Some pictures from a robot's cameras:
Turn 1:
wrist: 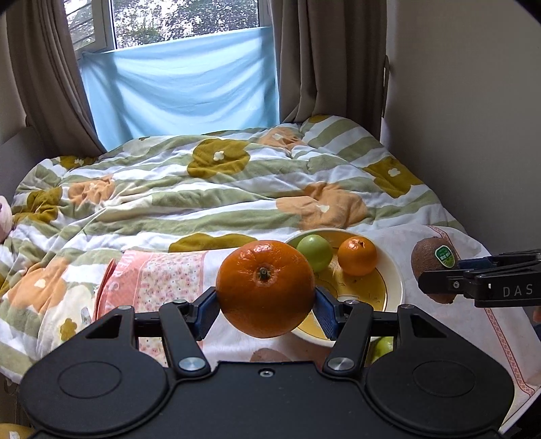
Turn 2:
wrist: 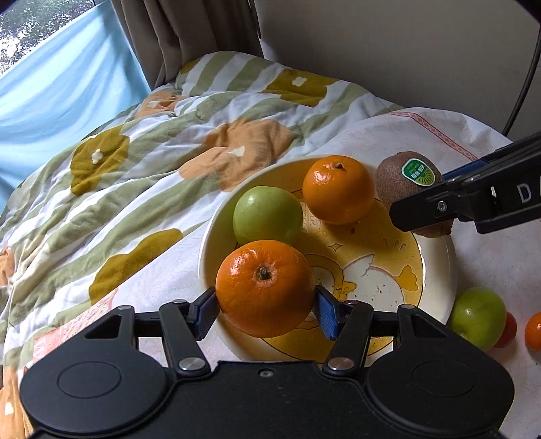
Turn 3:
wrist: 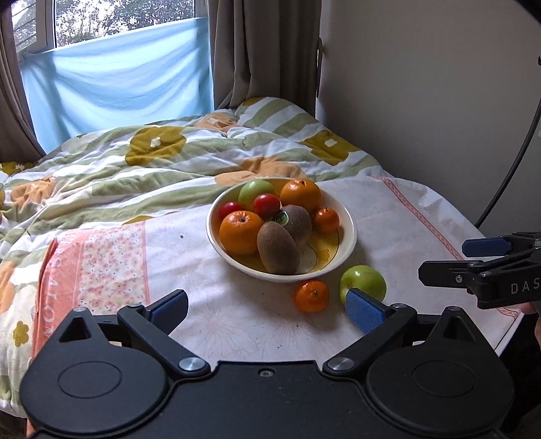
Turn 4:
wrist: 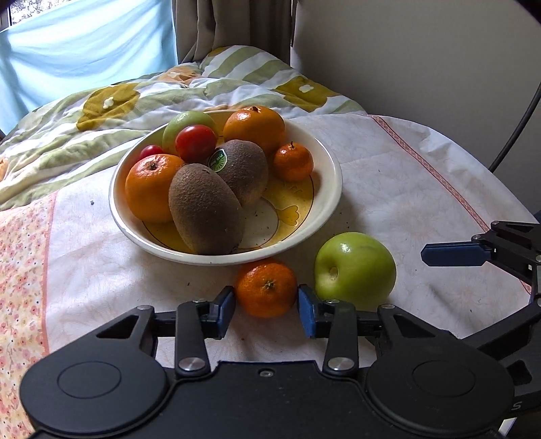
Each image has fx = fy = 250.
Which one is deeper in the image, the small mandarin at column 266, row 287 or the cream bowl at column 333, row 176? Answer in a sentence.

Of the cream bowl at column 333, row 176 and the small mandarin at column 266, row 287, the one farther from the camera is the cream bowl.

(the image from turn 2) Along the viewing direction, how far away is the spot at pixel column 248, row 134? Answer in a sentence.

The range from the camera to the spot at pixel column 248, row 134 is 602 mm.

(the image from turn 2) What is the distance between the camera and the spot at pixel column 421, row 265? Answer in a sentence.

In camera coordinates, the spot at pixel column 421, row 265 has a depth of 183 mm.

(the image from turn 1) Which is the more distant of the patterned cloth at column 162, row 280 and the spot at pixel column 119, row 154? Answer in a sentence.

From the camera's viewpoint, the farther of the patterned cloth at column 162, row 280 and the spot at pixel column 119, row 154 is the spot at pixel column 119, row 154.

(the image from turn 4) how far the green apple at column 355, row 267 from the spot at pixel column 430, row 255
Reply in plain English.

Straight-line distance, the green apple at column 355, row 267 to the spot at pixel column 430, row 255: 81 mm.

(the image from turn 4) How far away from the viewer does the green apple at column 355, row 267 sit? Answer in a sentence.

The green apple at column 355, row 267 lies at roughly 140 mm from the camera.

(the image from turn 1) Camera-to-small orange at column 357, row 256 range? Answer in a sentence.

The depth of the small orange at column 357, row 256 is 342 mm.

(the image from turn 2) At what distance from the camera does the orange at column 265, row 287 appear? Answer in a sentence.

The depth of the orange at column 265, row 287 is 123 mm.

